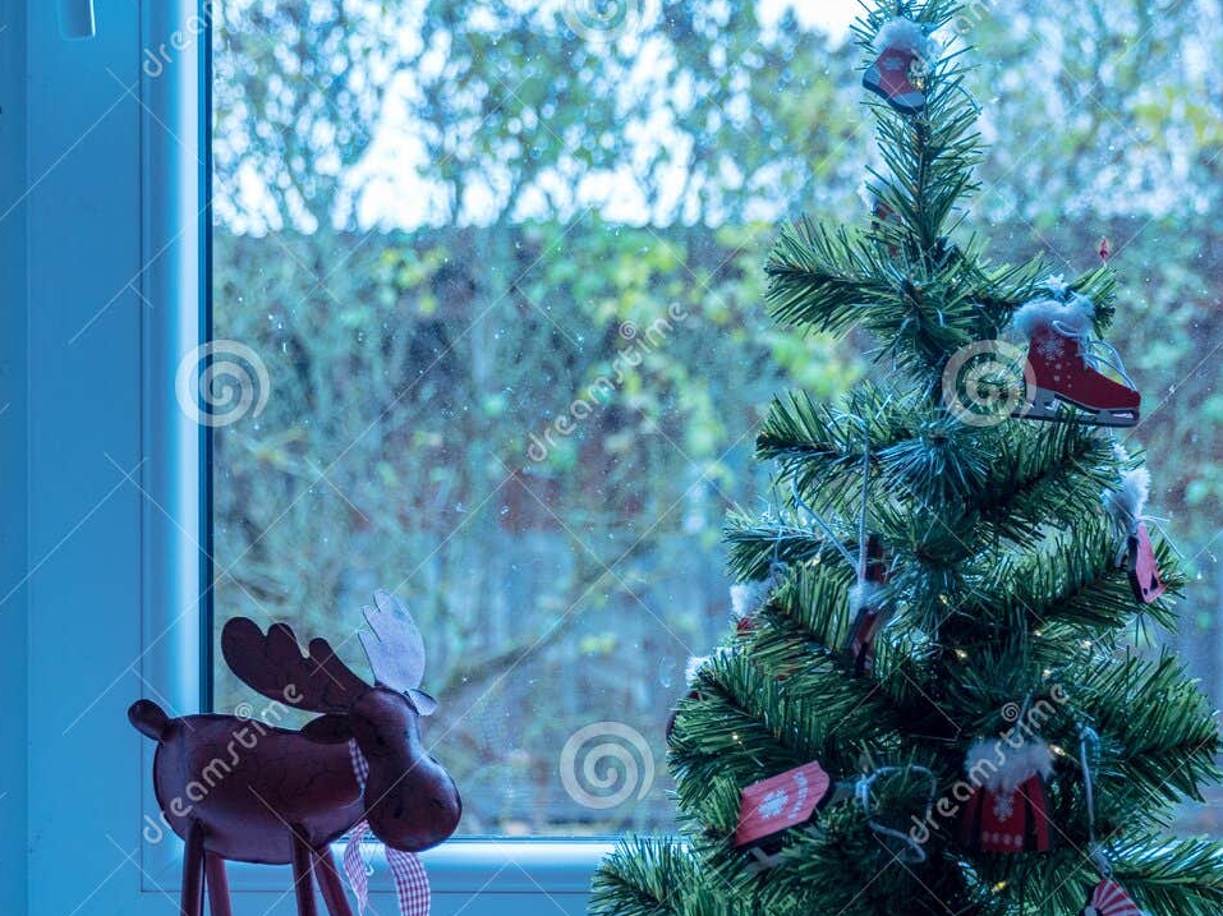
Next, the distance between the small artificial christmas tree at <932, 709> and the wooden moose figurine at <298, 827>. Use centimeters. Number only.
29
Quick one: depth of the checkered ribbon bow? Use centimeters. Number only.
125
Along the viewing direction, how far away is the point at <464, 70>? Use centimeters. Number only.
140
what is distance of the point at <810, 256> to the camera
Use centimeters. Number only.
120
what depth is the wooden moose figurine at
Use centimeters. Number only.
122
Give me the depth of the moose antler at <288, 666>. Use centimeters. Number only.
121
What depth does the camera see the small artificial christmas tree at? Use centimeters. Number only.
119
